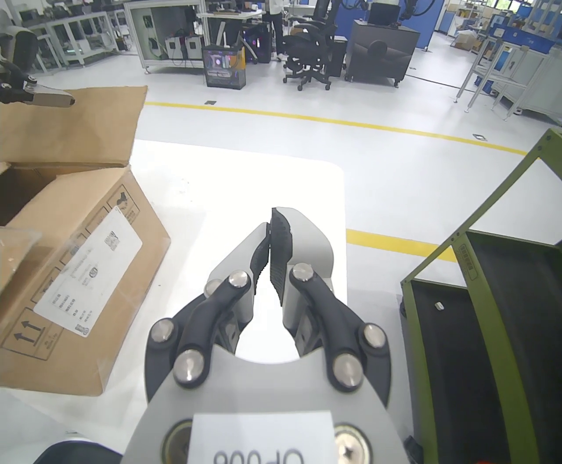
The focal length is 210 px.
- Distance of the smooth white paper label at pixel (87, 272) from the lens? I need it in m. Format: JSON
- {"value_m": 0.225}
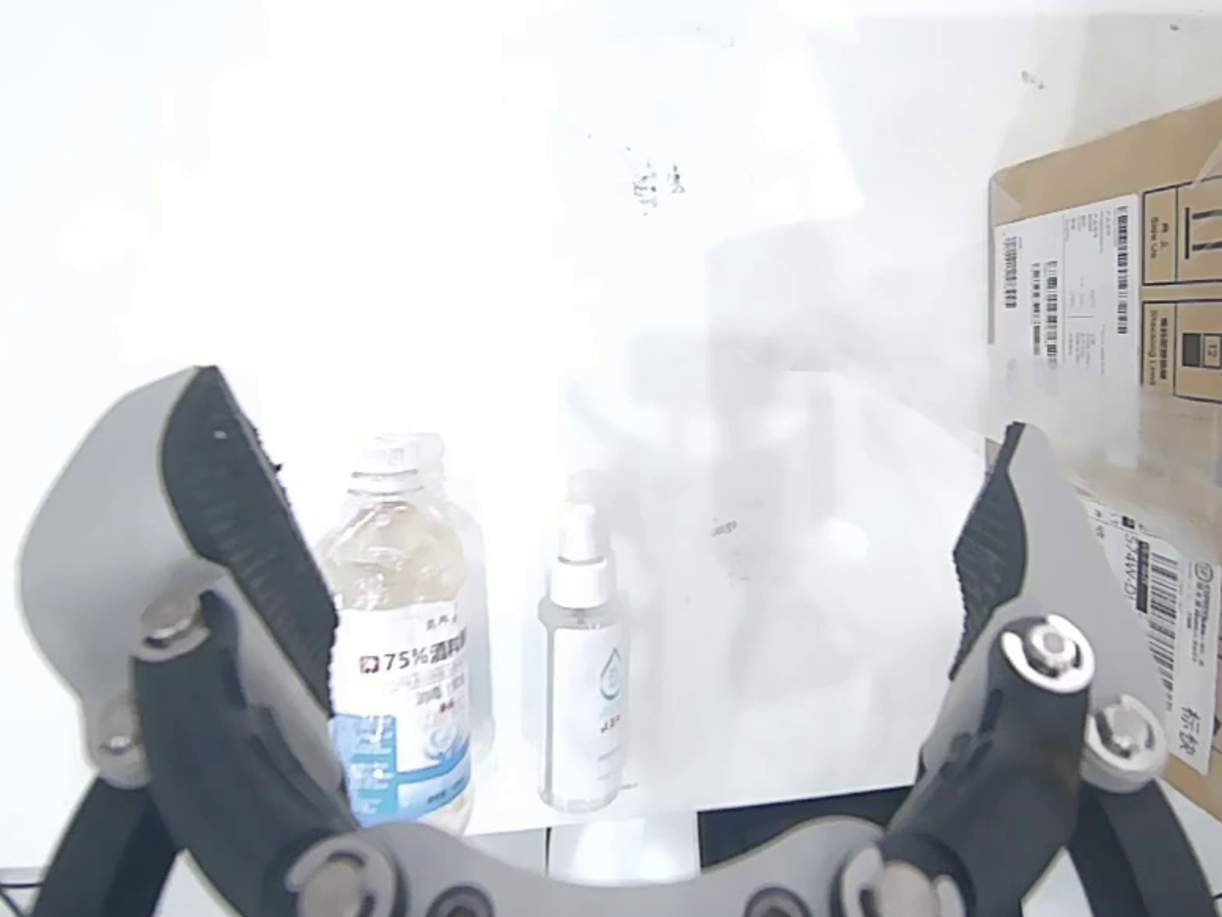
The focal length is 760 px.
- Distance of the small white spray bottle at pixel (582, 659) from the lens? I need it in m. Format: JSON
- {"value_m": 0.332}
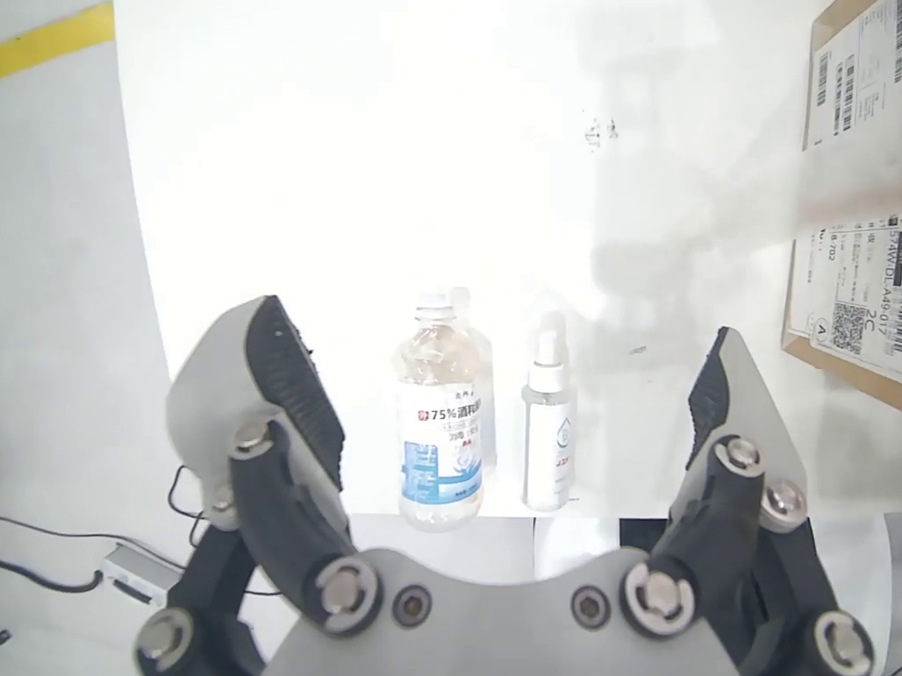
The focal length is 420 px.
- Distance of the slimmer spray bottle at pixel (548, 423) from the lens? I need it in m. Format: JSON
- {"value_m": 0.311}
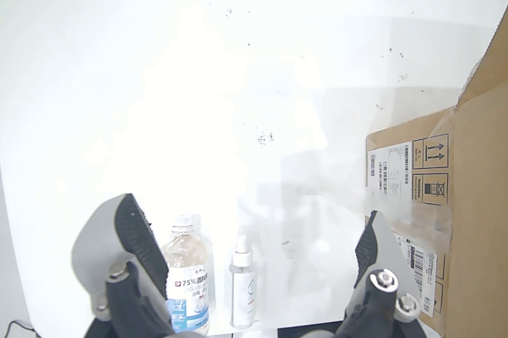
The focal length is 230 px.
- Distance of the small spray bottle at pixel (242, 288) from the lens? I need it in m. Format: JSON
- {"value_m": 0.333}
